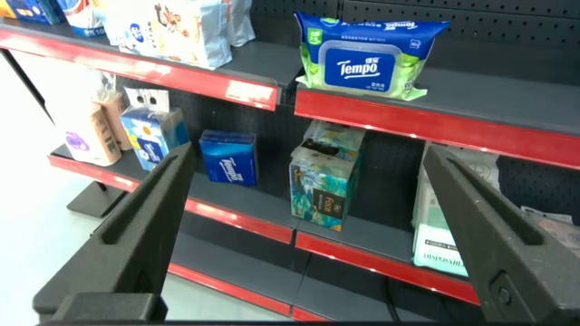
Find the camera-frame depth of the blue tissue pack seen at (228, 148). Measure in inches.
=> 30.5 in.
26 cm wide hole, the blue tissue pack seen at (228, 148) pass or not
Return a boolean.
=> True
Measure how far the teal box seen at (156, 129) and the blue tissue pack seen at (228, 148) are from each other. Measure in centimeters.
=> 19.9 cm.
